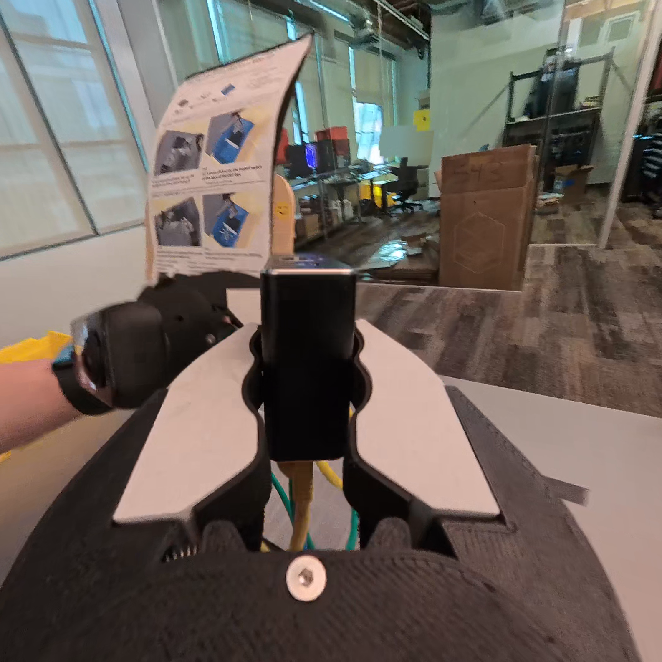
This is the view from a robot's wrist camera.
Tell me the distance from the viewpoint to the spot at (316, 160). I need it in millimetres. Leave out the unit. 4690
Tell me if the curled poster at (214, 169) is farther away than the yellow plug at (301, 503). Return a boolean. true
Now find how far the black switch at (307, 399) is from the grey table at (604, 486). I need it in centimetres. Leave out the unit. 42.6
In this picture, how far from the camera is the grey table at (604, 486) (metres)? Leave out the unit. 0.373
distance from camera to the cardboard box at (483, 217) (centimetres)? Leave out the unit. 247.3
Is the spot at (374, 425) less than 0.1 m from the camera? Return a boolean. true
